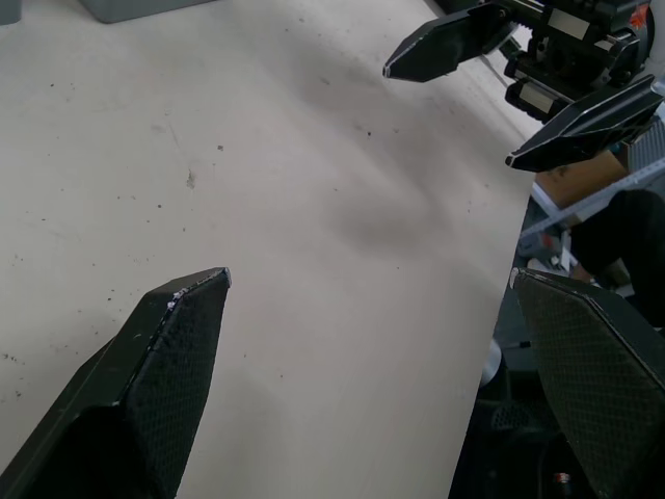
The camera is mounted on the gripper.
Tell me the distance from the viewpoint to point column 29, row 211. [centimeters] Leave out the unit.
11.4

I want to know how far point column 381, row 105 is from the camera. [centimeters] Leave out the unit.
24.6

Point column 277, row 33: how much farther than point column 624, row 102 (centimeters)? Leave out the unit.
5.2

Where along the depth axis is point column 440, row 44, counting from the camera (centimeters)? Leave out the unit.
20.2

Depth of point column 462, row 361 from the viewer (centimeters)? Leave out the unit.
19.2

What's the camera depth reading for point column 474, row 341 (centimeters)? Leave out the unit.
20.4

